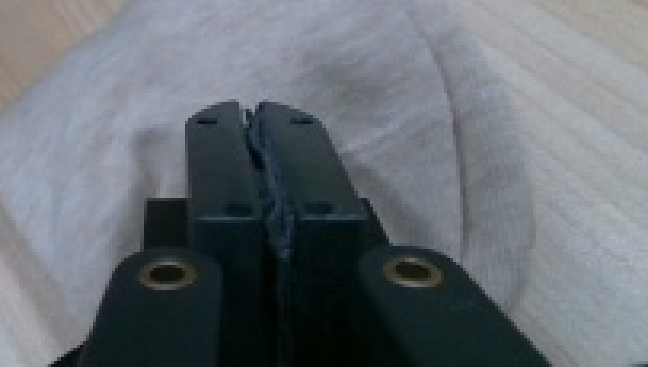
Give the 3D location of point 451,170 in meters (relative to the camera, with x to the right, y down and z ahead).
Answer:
(0.017, -0.002, 0.100)

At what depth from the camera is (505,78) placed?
0.486 feet

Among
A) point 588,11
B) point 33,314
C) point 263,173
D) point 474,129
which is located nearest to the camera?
point 263,173

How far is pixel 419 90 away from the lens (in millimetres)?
100

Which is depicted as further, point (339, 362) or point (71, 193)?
point (71, 193)

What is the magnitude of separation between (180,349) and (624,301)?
3.93 inches

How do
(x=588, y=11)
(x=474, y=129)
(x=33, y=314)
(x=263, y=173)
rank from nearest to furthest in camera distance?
1. (x=263, y=173)
2. (x=474, y=129)
3. (x=33, y=314)
4. (x=588, y=11)

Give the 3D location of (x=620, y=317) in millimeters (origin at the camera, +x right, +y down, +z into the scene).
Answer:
(49, 22, 131)

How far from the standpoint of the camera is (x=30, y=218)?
115 mm

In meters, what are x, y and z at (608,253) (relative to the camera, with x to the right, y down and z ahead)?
(0.049, 0.012, 0.135)

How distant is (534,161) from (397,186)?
0.051 meters

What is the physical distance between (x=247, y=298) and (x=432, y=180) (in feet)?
0.128

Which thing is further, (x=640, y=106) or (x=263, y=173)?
(x=640, y=106)

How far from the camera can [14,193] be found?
0.119m

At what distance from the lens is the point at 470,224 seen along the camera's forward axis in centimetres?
10.3

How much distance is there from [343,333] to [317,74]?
1.74 inches

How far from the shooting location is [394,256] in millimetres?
66

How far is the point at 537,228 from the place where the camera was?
0.447 ft

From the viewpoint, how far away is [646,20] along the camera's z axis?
0.153 m

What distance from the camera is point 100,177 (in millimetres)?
105

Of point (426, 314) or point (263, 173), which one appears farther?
point (263, 173)

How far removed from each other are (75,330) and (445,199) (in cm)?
7.5

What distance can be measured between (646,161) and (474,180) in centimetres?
5.4
